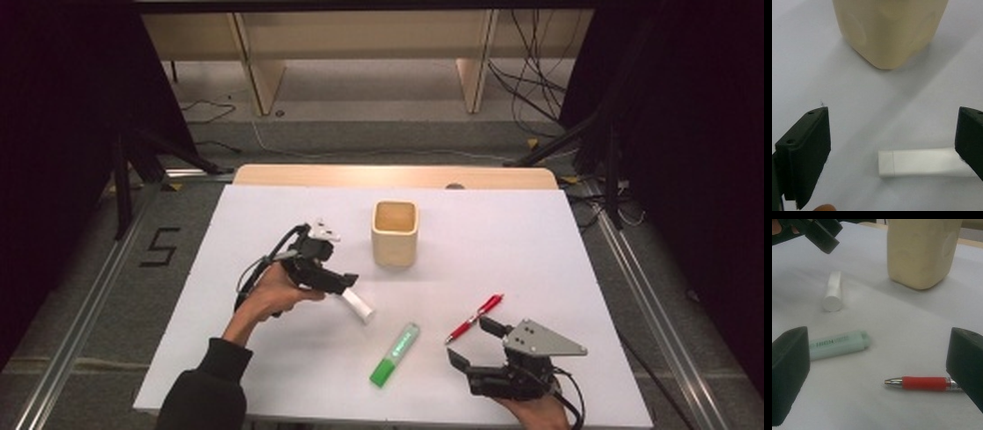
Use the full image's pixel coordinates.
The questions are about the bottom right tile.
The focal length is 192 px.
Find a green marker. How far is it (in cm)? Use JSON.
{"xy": [837, 345], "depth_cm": 21.0}
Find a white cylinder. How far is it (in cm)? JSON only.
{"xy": [833, 292], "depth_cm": 27.1}
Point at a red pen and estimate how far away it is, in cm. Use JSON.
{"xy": [924, 382], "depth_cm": 17.3}
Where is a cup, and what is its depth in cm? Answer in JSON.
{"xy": [923, 249], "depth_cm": 24.9}
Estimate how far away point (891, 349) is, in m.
0.22
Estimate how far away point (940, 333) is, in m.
0.23
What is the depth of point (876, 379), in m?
0.19
